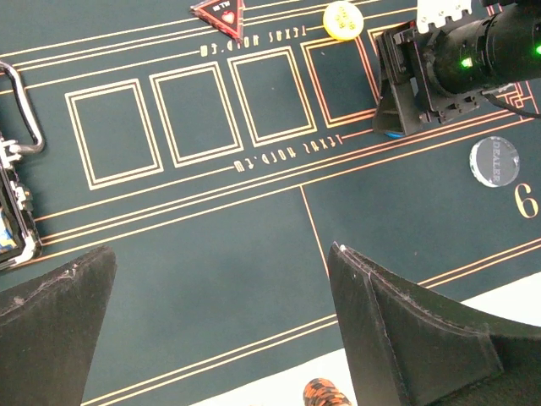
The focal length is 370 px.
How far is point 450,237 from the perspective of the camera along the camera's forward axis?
0.46 metres

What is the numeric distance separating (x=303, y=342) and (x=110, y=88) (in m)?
0.35

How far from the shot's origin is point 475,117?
1.605ft

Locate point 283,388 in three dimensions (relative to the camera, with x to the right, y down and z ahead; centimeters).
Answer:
(1.4, 20.0, 39.2)

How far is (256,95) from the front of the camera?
424 millimetres

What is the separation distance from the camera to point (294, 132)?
43.0 centimetres

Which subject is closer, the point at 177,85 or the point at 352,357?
the point at 352,357

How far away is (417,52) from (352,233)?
0.20 m

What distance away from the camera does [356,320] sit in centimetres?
12.0

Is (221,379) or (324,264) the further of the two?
(324,264)

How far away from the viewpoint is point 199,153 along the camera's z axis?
401 mm

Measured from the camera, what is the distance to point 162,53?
0.41 meters

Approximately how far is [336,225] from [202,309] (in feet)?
0.58

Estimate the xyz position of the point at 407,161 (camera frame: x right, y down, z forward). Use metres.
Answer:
(0.166, -0.051, 0.459)

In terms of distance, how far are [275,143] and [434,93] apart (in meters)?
0.17

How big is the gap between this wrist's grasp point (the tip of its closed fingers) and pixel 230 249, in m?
0.25

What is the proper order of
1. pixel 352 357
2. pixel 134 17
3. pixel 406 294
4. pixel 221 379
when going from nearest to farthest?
pixel 406 294 → pixel 352 357 → pixel 221 379 → pixel 134 17

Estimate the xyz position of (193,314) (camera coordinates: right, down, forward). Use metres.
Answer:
(-0.082, 0.117, 0.379)

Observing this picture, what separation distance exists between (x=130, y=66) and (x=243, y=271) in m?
0.26

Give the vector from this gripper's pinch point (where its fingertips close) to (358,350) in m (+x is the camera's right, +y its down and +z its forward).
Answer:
(0.047, 0.026, -0.030)

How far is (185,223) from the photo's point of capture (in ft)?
1.27

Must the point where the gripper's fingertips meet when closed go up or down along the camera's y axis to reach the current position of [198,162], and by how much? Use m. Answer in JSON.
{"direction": "up", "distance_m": 0.065}

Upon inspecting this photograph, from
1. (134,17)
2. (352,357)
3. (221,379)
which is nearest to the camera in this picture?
(352,357)

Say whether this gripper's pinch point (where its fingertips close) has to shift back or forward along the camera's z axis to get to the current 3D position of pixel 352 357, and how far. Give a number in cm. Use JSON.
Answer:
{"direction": "back", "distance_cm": 2.4}

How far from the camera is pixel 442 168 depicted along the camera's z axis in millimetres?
469

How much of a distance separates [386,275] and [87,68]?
0.40 metres

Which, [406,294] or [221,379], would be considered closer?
[406,294]
